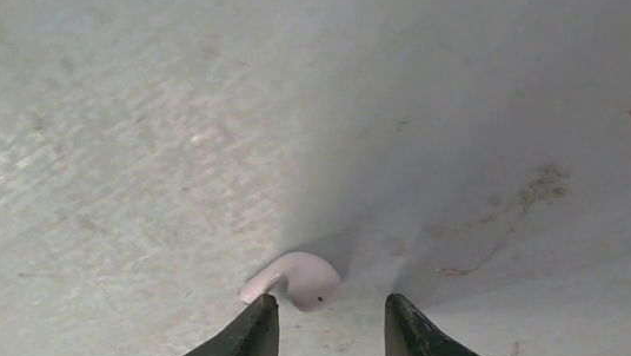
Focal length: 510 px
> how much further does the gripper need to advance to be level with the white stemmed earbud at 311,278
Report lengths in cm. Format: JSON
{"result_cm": 0.5}
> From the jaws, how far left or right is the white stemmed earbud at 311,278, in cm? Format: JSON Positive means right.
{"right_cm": -0.5}
